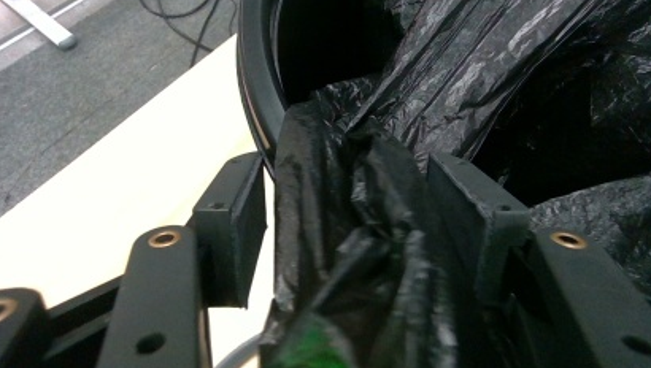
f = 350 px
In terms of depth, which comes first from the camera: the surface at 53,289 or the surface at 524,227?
The surface at 524,227
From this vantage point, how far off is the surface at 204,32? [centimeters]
Around 134.6cm
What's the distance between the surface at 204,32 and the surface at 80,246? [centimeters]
Around 121.8cm
